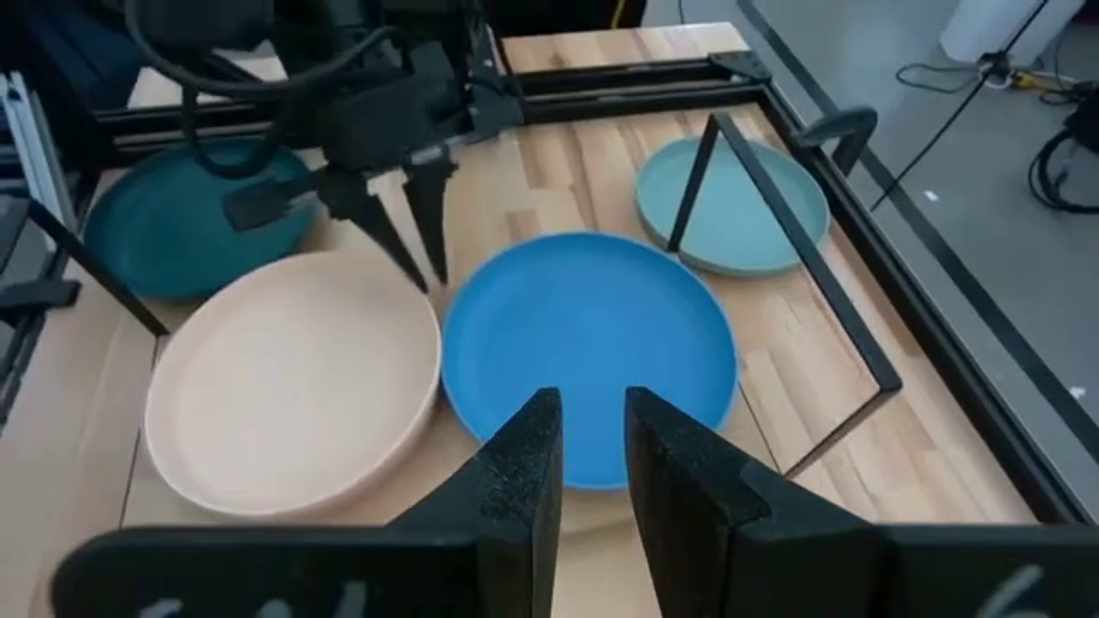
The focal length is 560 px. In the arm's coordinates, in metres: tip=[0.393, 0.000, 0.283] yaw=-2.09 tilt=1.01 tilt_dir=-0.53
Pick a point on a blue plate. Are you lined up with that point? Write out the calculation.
Blue plate: at (591, 351)
Where the gripper would land if lowered straight down: below the image
Gap right in the image: about 0.026 m
Gap up in the image: about 0.162 m
Image right, in the arm's axes = (cos(yaw), sin(yaw)) = (cos(-2.09), sin(-2.09)) = (-0.496, -0.868)
Image up, in the arm's axes = (-sin(yaw), cos(yaw)) = (0.868, -0.496)
Move = gap right * image right + gap up * image up = 0.026 * (-0.496, -0.868) + 0.162 * (0.868, -0.496) = (0.128, -0.103) m
New position = tip + move = (0.393, 0.000) + (0.128, -0.103) = (0.521, -0.103) m
Length of the move = sqrt(0.128^2 + (-0.103)^2) = 0.164 m
Lined up (within 0.02 m)? 0.164 >= 0.02, so no
